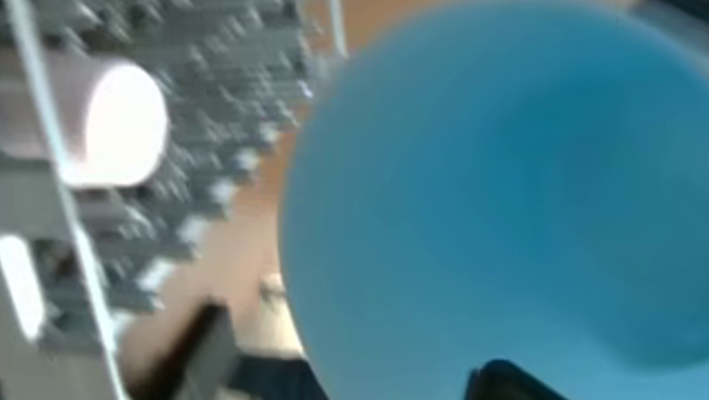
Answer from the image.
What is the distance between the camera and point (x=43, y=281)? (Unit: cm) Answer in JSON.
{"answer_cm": 33.0}

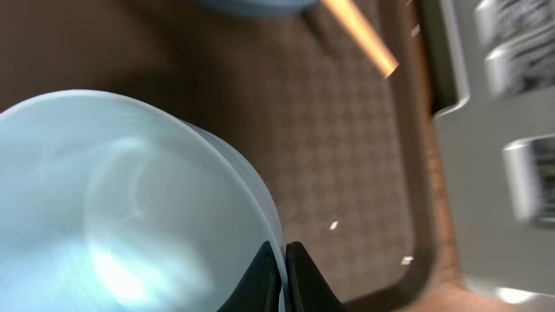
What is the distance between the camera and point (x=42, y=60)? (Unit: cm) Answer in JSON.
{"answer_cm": 15.4}

